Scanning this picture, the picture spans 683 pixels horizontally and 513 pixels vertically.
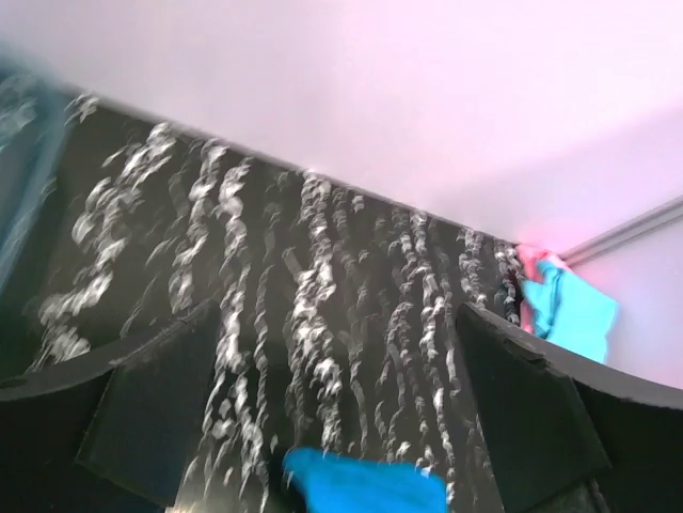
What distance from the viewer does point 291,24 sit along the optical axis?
17.88 inches

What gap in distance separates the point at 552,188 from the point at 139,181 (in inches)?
26.07

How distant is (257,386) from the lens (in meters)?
0.487

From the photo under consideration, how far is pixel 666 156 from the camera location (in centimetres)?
66.0

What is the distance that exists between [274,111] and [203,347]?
0.495m

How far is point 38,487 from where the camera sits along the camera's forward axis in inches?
2.60

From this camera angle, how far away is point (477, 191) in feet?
2.426

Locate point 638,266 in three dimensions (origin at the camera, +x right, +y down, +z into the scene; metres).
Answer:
(0.591, 0.012, 0.824)

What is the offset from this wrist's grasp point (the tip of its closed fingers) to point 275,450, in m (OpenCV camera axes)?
(-0.074, 0.195, 0.318)

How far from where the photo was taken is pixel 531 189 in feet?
2.410

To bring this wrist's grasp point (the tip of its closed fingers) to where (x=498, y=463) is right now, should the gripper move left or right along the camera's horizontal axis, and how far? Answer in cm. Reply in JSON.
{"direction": "right", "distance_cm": 4.4}

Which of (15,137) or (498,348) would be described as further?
(15,137)

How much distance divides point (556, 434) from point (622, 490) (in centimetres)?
1.6

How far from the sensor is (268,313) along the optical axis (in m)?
0.534

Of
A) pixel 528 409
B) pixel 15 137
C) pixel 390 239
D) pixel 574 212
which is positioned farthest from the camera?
pixel 574 212

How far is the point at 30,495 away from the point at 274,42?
500 mm

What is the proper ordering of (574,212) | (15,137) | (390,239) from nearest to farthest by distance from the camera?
(15,137) → (390,239) → (574,212)

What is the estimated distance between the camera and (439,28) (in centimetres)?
46.1

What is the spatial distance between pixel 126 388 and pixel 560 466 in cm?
8.9

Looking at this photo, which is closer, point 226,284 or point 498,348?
point 498,348

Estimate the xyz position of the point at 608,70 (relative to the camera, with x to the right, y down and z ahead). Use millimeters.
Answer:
(331, -237, 513)

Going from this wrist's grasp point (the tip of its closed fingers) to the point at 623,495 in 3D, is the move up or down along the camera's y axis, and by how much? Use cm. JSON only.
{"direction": "down", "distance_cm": 1.8}

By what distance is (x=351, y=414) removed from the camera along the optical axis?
0.534 meters

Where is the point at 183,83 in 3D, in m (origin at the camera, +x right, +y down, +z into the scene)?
(-0.203, -0.224, 0.525)

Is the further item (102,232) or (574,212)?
(574,212)

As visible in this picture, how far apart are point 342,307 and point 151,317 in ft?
0.830

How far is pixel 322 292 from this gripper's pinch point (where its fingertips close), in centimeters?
44.3
